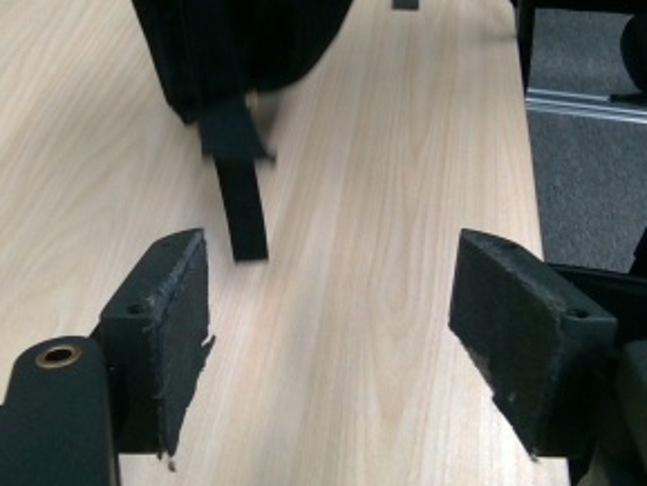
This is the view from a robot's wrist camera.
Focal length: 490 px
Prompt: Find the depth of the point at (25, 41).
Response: roughly 35.6 cm

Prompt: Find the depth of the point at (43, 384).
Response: roughly 6.0 cm

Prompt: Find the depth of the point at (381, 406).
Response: roughly 20.9 cm

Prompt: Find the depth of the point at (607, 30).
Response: roughly 153.0 cm

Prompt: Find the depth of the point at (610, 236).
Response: roughly 108.5 cm

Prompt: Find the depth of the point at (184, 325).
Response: roughly 8.4 cm

